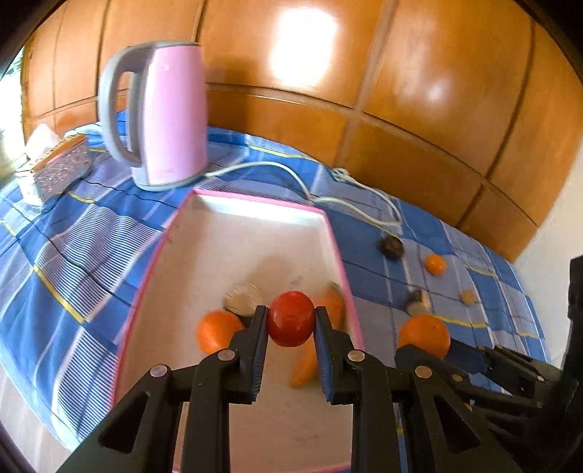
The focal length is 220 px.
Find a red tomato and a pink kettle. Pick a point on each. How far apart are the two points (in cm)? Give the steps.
Red tomato: pixel (290, 319), depth ≈ 10.6 cm
Pink kettle: pixel (164, 153), depth ≈ 26.8 cm
Gap in the image plane ≈ 25.6 cm
Depth gap = 26.8 − 10.6 = 16.2 cm
Straight-line distance = √(gap in the image plane² + depth gap²) = √(25.6² + 16.2²) = 30.3 cm
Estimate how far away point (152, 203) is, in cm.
27.8
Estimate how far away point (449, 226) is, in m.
0.463
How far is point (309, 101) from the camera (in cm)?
38.1
